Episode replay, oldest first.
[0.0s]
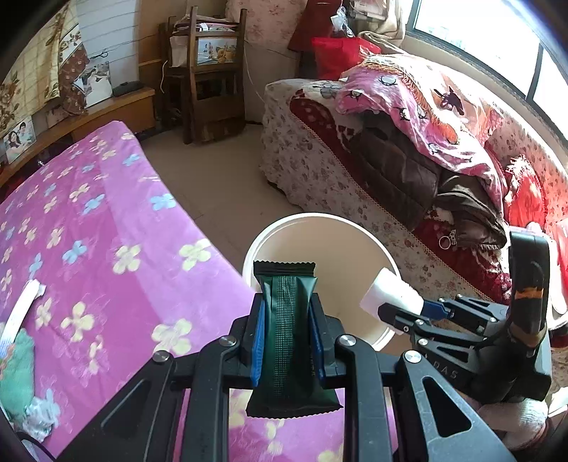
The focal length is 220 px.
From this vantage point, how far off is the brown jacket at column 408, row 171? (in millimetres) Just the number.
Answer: 465
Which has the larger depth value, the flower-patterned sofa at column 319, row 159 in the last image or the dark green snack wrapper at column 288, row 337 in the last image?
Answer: flower-patterned sofa
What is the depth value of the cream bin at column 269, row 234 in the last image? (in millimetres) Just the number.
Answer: 361
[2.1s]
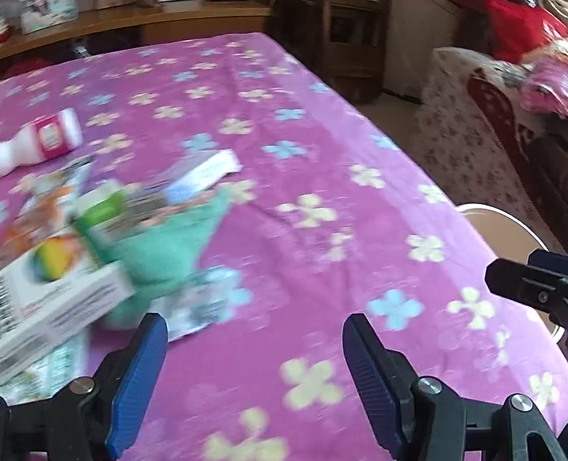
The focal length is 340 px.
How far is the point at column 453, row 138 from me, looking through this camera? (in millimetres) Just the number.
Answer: 891
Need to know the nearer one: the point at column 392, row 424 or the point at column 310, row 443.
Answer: point at column 392, row 424
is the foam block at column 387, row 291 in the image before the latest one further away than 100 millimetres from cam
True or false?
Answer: True
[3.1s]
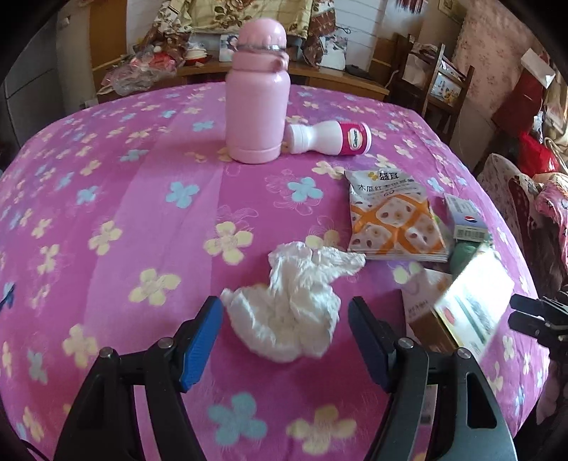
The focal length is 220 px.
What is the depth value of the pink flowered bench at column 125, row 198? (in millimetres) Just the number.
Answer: 191
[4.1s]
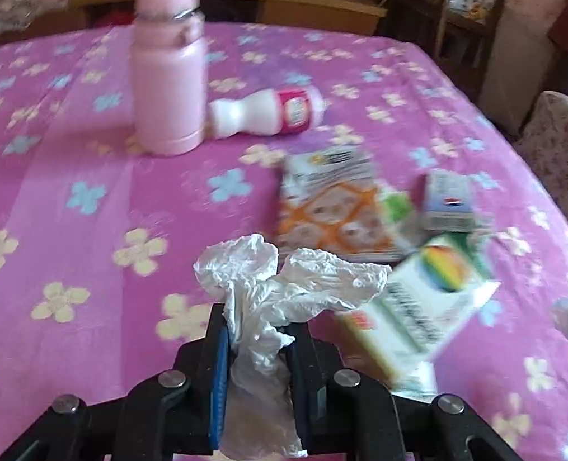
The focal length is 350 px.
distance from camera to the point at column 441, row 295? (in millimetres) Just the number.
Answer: 179
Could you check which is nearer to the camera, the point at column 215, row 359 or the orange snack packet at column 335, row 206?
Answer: point at column 215, row 359
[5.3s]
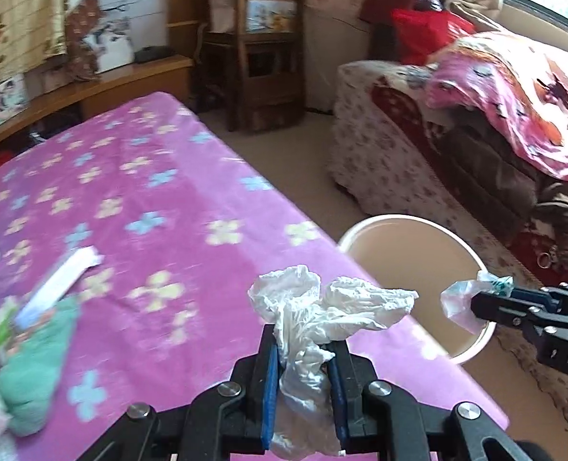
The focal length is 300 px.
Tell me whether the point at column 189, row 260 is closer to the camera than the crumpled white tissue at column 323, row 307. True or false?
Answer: False
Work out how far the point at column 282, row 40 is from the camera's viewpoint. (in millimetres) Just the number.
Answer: 1270
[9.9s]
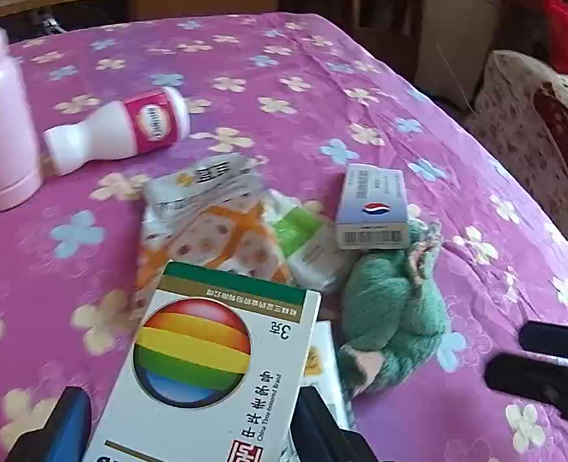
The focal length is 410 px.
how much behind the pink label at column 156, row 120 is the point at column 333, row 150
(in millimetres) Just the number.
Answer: 85
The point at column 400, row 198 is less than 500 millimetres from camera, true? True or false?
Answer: True
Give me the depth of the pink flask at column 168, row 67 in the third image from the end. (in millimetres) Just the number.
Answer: 242
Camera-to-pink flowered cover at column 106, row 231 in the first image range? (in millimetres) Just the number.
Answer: 212
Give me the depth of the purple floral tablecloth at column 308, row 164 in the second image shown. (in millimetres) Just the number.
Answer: 363
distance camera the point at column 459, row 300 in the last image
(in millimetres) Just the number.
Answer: 279
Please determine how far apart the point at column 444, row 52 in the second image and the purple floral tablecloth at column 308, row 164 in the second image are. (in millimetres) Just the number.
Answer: 801
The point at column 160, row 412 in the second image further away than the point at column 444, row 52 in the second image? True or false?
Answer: False
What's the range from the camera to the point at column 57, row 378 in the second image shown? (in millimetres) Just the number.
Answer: 142
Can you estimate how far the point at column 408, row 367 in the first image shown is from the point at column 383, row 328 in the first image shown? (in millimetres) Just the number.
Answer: 302
